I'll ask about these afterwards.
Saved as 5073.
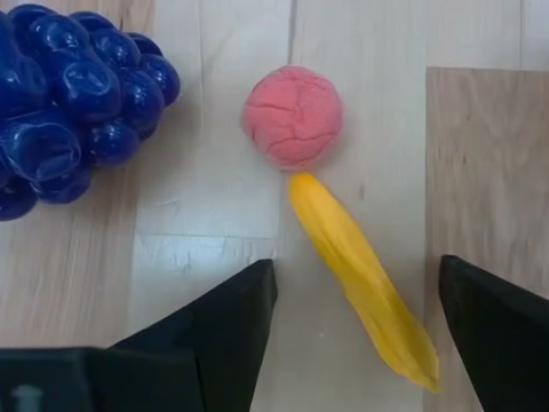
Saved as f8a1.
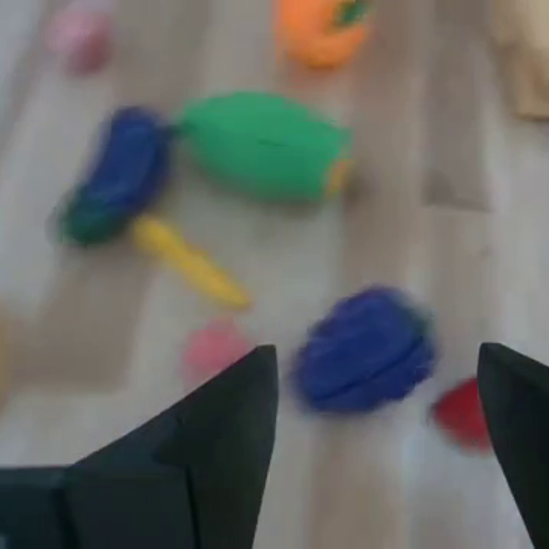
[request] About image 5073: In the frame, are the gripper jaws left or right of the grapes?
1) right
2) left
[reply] 1) right
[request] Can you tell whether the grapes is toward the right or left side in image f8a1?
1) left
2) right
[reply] 2) right
